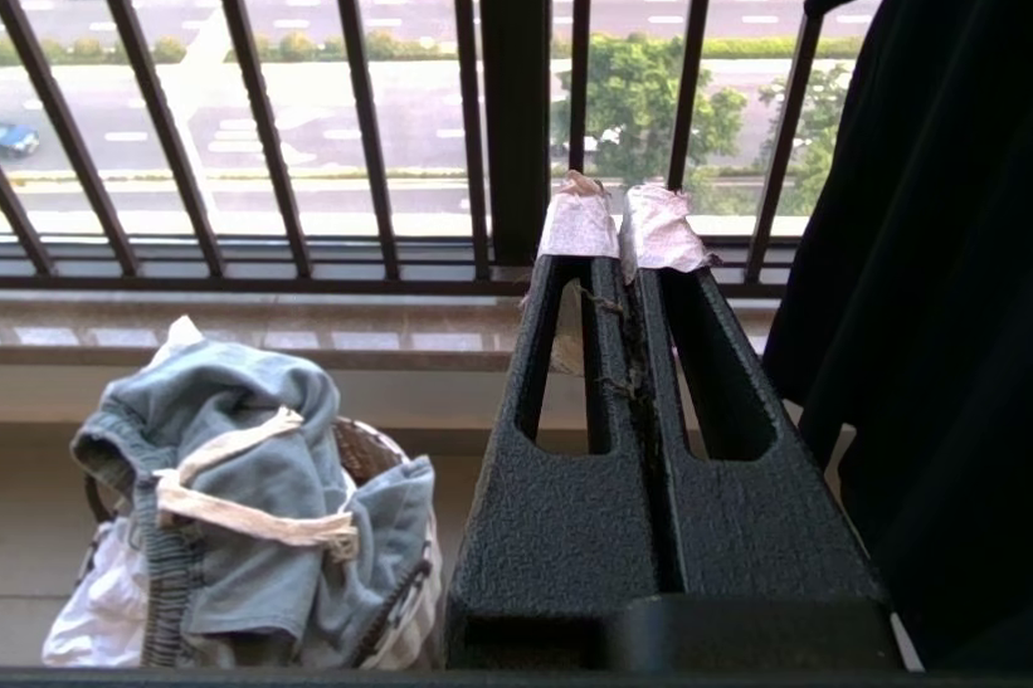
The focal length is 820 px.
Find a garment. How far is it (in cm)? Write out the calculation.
Pixel: (209, 425)
Opposite edges: (131, 502), (431, 506)
Size in pixels = √((431 - 131)² + (506 - 502)²) = 300 px
Actual size ≈ 29.4 cm
Depth = focal length · actual size / size in pixels = 820 · 29.4 / 300 = 80.4 cm
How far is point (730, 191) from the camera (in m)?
1.112
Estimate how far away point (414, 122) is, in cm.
105.1
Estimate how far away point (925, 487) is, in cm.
51.8
